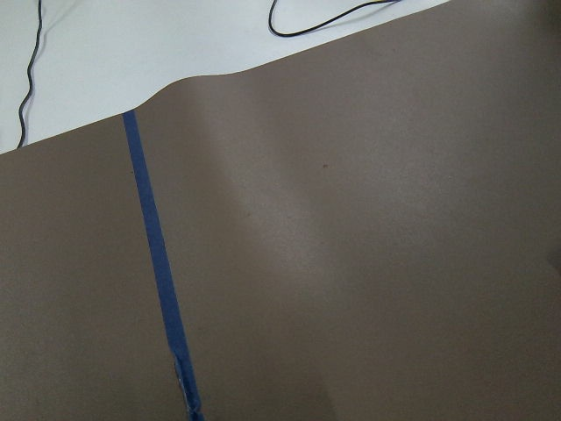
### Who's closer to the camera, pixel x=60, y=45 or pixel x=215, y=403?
pixel x=215, y=403

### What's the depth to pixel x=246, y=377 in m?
0.213

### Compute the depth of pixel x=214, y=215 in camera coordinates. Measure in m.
0.267

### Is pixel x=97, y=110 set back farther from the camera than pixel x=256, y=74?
Yes

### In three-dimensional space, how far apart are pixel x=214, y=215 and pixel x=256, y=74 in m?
0.132

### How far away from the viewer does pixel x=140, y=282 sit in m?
0.249

